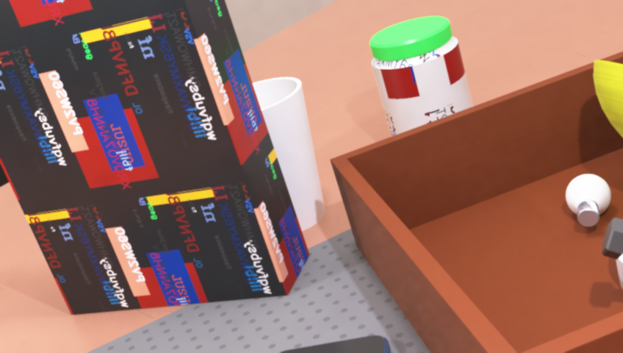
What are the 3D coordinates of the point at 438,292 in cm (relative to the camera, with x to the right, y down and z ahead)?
(6.3, 5.8, 43.5)

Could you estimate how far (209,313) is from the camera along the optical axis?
2.093 ft

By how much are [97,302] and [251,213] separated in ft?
0.551

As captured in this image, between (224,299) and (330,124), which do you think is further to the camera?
(330,124)

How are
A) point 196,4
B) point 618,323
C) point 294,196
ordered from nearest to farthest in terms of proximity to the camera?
point 618,323 → point 196,4 → point 294,196

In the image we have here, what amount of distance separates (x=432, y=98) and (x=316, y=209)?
0.443 ft

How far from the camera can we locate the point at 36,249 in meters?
0.855

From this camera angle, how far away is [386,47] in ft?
2.383

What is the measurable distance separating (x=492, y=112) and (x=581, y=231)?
0.113m

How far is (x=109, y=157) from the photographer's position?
0.618m

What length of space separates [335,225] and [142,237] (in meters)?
0.160

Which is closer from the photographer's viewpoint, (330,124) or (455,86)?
(455,86)

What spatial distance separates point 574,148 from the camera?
26.38 inches

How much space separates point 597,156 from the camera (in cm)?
67.7

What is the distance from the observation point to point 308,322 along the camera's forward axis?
23.13 inches

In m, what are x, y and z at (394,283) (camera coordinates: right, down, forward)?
(0.053, 0.068, 0.554)

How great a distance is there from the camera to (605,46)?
908 millimetres
